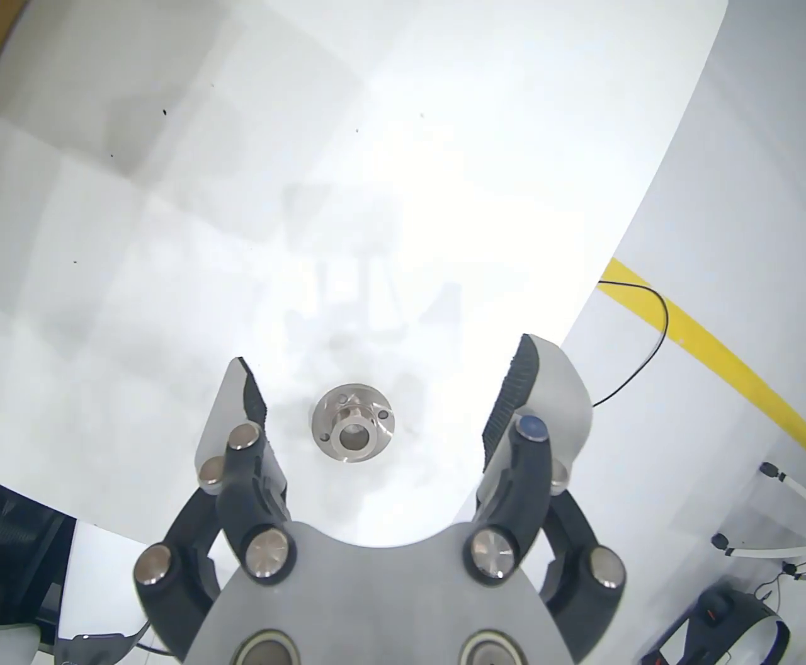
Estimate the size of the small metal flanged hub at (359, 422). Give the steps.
Actual size ≈ 5.4 cm
Edge pixels: (312, 422), (394, 422)
Size in the image = 394 − 312 = 82 px
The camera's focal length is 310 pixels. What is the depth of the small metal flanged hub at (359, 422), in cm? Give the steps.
Distance from the camera = focal length × actual size ÷ size in the image = 310 × 5.4 ÷ 82 = 20.4 cm
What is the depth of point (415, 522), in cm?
23.3
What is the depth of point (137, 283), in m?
0.173
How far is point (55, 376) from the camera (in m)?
0.177
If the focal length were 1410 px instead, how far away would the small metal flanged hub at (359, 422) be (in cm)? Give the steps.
Distance from the camera = focal length × actual size ÷ size in the image = 1410 × 5.4 ÷ 82 = 92.9 cm
